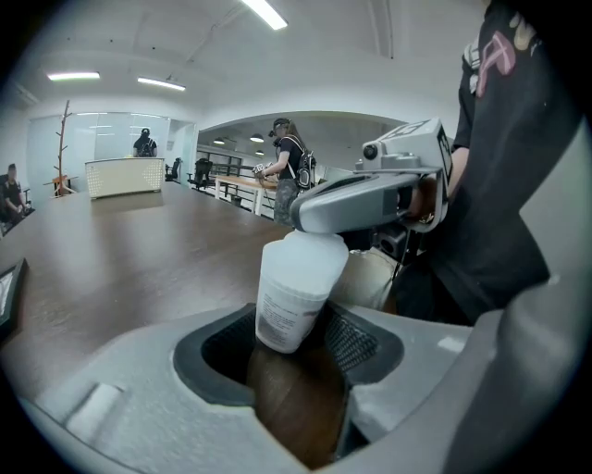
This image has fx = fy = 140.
Query: What's the distance to point (x=267, y=338) from the camera position, in millimetres? Return JSON.
Result: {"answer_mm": 103}
Query: What is the direct line distance between point (x=215, y=313) and the white cotton swab container at pixel (x=293, y=292), in millimetres? Return JSON.
Result: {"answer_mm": 54}
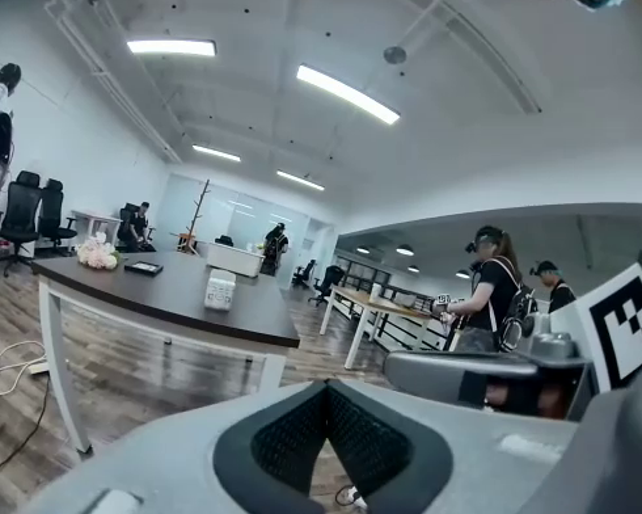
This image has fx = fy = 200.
Query: What's the distance to point (x=346, y=243) from the camera position, in millimetres? Return JSON.
Result: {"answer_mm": 5714}
Query: What is the direct line distance between point (x=422, y=144) and the container at pixel (x=218, y=293), in millimetres? Return JSON.
Result: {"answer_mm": 3743}
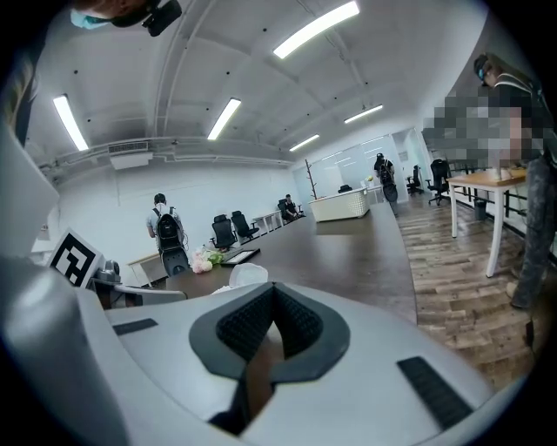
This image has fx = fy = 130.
Query: What's the distance to the lid at pixel (x=247, y=273) from the camera position, in millimetres? Return JSON.
Result: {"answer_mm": 200}
Query: What is the direct line distance between point (x=247, y=194) and the lid at pixel (x=247, y=273), in millimetres? Return JSON.
Result: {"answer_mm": 4472}
